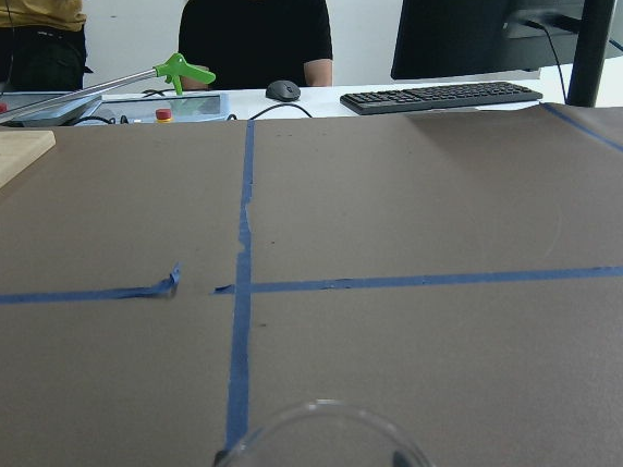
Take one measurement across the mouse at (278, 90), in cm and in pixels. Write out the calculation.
Actual span: about 8.5 cm
Edge pixels: (266, 90), (300, 90)
Span in the image = 300 - 266 = 34 px
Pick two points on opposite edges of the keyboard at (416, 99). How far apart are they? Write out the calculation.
Actual span: about 43.7 cm
Edge pixels: (345, 105), (530, 90)
Span in the image = sqrt((530 - 345)^2 + (105 - 90)^2) = 186 px
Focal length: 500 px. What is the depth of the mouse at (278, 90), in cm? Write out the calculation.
Distance from the camera = focal length * actual span / span in the image = 500 * 8.5 / 34 = 125.0 cm
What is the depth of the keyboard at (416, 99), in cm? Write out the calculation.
Distance from the camera = focal length * actual span / span in the image = 500 * 43.7 / 186 = 117.5 cm
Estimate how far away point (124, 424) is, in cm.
22.3
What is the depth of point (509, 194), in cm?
44.0
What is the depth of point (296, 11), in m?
1.500
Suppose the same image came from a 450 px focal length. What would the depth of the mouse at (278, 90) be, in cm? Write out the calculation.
Distance from the camera = focal length * actual span / span in the image = 450 * 8.5 / 34 = 112.5 cm
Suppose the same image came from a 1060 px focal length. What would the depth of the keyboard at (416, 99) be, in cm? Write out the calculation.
Distance from the camera = focal length * actual span / span in the image = 1060 * 43.7 / 186 = 249.0 cm
